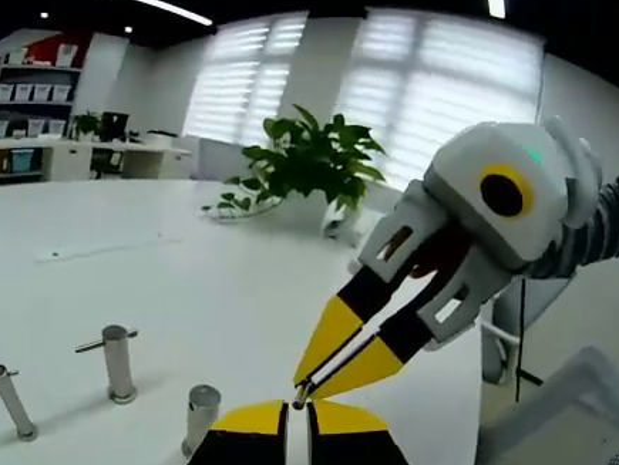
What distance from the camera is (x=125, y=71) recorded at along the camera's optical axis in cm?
412.0

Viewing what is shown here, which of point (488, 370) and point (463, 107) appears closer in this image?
point (488, 370)

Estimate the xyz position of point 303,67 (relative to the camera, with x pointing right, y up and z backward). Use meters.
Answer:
(-0.035, 1.787, -2.897)

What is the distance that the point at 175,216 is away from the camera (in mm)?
687

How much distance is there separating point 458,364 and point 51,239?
0.699 meters

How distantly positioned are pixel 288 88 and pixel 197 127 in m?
1.603

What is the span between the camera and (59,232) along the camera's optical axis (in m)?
0.412

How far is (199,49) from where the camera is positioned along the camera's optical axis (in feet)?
12.933

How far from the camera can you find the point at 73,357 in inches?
7.60

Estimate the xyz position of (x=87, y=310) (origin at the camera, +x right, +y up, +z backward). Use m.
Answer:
(-0.249, -0.081, -0.262)

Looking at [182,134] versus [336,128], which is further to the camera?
[182,134]

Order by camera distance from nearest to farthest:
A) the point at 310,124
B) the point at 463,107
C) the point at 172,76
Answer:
1. the point at 310,124
2. the point at 463,107
3. the point at 172,76

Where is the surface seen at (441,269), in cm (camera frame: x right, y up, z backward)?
(7.7, -2.0, -16.2)

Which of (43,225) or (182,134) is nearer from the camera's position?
(43,225)

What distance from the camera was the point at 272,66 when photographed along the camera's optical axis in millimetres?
3202

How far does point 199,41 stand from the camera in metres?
3.949

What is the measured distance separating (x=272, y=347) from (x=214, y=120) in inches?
155.59

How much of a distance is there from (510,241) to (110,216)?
69.6 cm

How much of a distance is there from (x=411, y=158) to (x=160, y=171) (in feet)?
7.945

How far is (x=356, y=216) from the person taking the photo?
1056 mm

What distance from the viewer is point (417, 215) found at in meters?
0.162

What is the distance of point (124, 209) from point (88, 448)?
62.7 centimetres

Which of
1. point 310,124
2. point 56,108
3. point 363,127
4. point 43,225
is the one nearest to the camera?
point 43,225
